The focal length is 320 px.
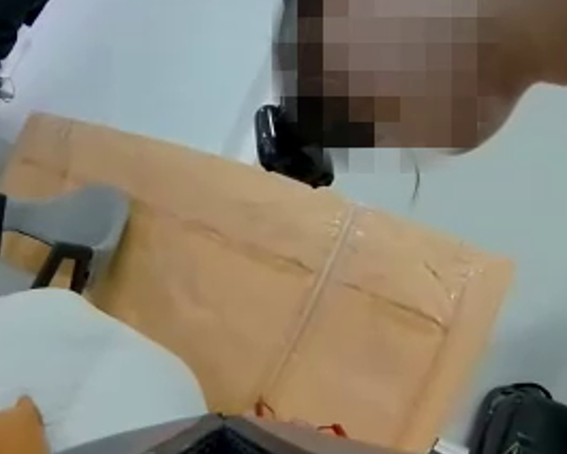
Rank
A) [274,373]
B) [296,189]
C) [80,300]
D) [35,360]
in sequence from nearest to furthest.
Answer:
[35,360], [80,300], [274,373], [296,189]

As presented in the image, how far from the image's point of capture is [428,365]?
70.8 centimetres

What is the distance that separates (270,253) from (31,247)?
3.216 feet

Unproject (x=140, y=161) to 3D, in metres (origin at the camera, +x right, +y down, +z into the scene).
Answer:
(-0.494, -0.237, 1.046)

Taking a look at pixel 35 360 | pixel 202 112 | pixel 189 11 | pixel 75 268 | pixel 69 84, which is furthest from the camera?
pixel 69 84

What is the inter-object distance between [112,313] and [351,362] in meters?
0.76

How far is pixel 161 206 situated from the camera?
0.98m

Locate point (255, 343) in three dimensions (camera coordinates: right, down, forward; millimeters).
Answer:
(-68, 308, 816)

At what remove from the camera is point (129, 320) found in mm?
925

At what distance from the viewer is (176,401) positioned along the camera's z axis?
0.47 metres

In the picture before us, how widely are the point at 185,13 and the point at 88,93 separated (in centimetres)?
57.7

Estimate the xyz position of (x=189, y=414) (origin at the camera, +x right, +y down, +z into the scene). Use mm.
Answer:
(-146, 310, 463)

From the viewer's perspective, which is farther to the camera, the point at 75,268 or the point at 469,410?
the point at 469,410

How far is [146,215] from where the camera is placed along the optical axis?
0.99m

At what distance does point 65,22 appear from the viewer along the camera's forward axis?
61.30 inches

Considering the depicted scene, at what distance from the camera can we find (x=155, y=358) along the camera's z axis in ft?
1.66

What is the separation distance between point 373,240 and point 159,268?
625 mm

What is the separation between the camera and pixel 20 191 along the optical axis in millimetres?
1210

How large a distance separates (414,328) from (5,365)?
84.4 centimetres

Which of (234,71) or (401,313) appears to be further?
(234,71)

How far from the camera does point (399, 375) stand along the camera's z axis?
0.72 meters

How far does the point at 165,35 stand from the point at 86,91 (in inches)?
18.55
